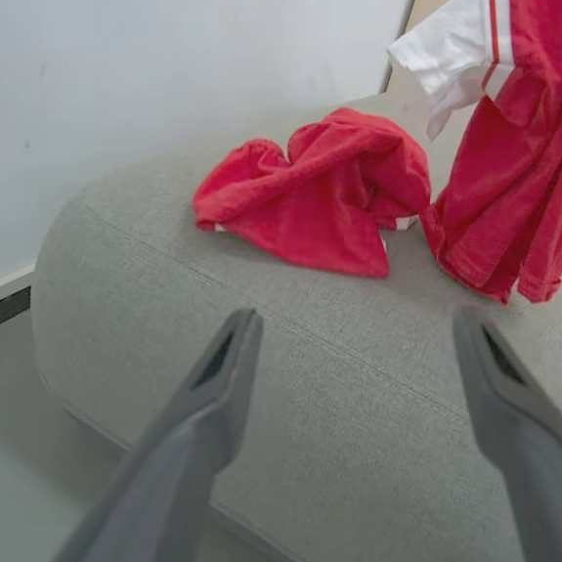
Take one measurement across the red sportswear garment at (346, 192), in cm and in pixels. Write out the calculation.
Physical size ≈ 17.9 cm
Opposite edges: (233, 150), (413, 218)
Apparent size = sqrt((413 - 233)^2 + (218 - 150)^2) = 192 px
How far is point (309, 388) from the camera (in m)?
0.36
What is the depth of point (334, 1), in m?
1.08
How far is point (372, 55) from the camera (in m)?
1.40
